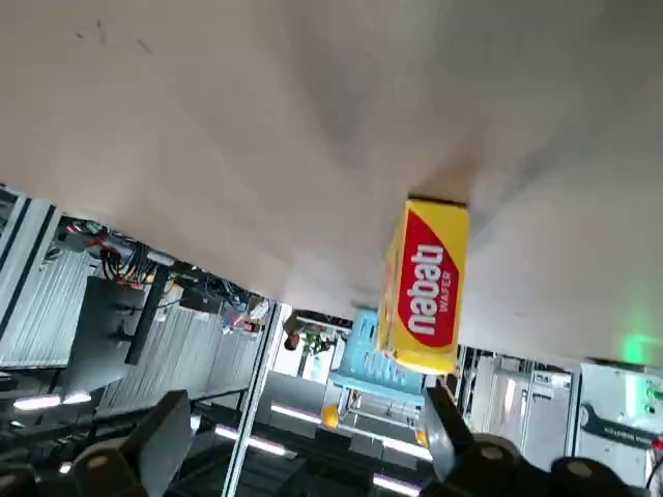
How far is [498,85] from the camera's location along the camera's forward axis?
0.425 ft

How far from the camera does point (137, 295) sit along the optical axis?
49.81 inches

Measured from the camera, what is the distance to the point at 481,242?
0.943 ft

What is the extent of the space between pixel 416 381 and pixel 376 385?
85 millimetres

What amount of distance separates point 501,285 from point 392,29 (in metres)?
0.339

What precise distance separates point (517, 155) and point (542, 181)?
26mm

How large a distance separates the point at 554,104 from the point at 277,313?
60.96 inches

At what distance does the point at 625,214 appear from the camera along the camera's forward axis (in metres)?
0.194

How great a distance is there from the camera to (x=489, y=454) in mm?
95

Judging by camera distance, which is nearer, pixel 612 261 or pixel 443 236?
pixel 443 236

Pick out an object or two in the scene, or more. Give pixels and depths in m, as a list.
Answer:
- yellow box (423, 285): 0.214 m

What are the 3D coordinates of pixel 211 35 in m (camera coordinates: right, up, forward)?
(-0.042, 0.075, 0.140)

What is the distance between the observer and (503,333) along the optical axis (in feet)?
2.686

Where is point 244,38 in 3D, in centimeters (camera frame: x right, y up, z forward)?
(-3.0, 7.3, 13.7)

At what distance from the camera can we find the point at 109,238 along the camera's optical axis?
0.790 meters

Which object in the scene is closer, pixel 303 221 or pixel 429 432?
pixel 429 432

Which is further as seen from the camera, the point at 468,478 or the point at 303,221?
the point at 303,221

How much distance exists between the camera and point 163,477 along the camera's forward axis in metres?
0.115
